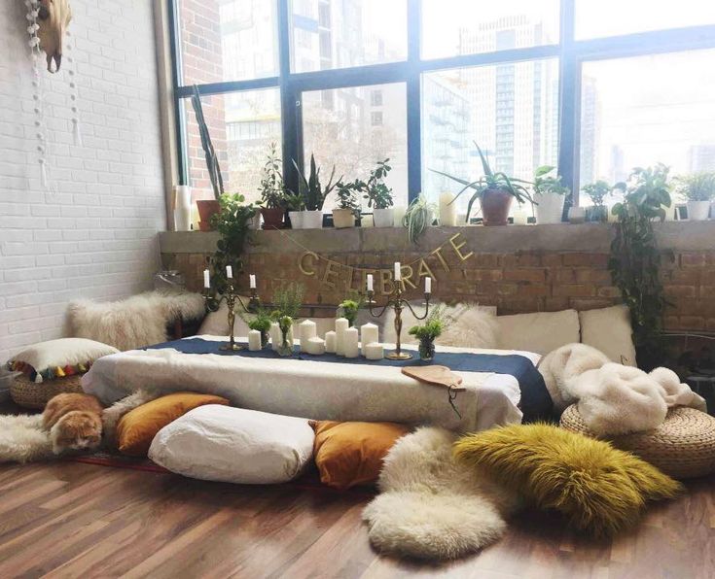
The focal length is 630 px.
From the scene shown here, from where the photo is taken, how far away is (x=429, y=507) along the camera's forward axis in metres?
2.30

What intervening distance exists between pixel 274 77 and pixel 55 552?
12.6 feet

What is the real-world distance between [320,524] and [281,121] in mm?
3437

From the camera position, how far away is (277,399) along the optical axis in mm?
3117

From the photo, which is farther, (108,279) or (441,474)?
(108,279)

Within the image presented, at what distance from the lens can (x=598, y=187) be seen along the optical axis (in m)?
3.93

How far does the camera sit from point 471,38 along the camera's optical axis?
4.41 m

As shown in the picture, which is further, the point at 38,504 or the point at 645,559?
the point at 38,504

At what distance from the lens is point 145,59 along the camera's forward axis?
515cm

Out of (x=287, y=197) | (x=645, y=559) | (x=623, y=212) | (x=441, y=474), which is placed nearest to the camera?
(x=645, y=559)

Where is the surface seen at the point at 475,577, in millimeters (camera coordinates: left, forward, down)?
(-377, 2016, 923)

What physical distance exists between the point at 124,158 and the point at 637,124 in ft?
12.2

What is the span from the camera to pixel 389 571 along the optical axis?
6.77 feet

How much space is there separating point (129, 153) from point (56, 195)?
82 cm

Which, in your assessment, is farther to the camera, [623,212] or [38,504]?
[623,212]

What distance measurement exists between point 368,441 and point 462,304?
163cm

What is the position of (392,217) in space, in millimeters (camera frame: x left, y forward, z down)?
(-251, 4520, -520)

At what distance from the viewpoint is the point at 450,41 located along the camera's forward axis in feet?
14.7

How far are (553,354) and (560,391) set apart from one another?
0.24 meters

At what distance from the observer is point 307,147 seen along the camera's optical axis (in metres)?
4.98

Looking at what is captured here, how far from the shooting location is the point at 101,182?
4.71m

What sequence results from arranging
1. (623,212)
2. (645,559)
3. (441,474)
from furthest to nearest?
(623,212) → (441,474) → (645,559)

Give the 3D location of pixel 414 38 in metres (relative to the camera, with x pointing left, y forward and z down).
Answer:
(-0.41, 4.53, -1.81)
